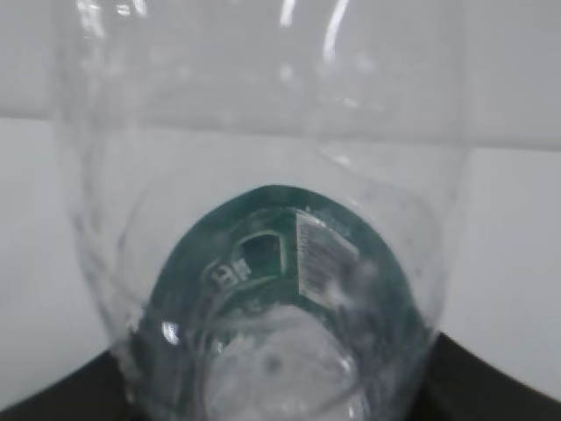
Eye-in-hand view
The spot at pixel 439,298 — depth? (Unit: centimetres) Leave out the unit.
26.5
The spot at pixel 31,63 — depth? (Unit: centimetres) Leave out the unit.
47.4
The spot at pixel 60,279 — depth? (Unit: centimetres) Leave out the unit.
28.5
